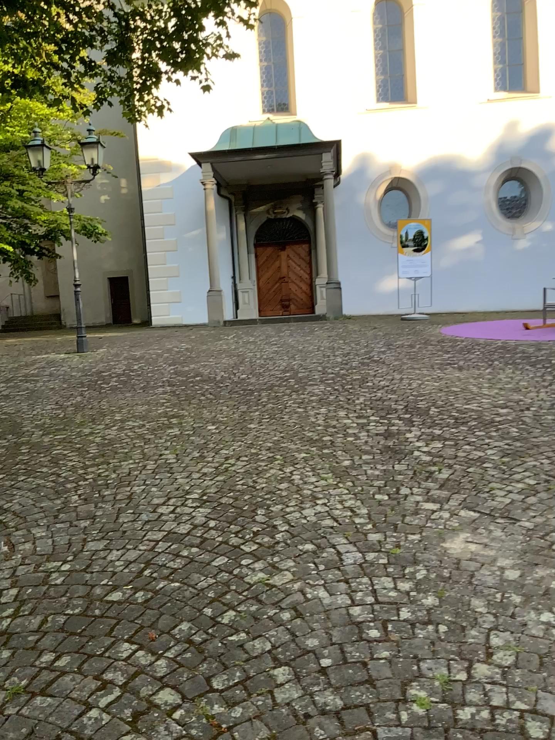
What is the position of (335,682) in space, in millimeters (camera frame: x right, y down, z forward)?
(177, 963, 1860)

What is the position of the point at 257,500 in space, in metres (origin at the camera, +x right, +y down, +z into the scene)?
(-0.10, 0.75, 3.36)

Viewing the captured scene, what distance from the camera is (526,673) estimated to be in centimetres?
186

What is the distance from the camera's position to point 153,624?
7.31 feet

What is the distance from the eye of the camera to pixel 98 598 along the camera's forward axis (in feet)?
7.97

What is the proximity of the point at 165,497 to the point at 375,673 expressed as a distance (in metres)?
1.85

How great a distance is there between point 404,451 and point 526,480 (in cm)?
84

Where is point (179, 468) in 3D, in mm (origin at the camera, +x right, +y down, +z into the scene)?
(-624, 684, 3979)

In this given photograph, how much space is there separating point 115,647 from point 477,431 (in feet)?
9.89

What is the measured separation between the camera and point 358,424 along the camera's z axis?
186 inches

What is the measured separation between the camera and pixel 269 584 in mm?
2441

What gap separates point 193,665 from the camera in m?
1.98

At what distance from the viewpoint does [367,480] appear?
11.8 feet

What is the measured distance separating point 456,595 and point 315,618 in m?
0.54

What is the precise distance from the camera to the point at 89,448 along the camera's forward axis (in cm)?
457

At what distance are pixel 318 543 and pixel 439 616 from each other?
735 millimetres

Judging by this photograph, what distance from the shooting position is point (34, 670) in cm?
202
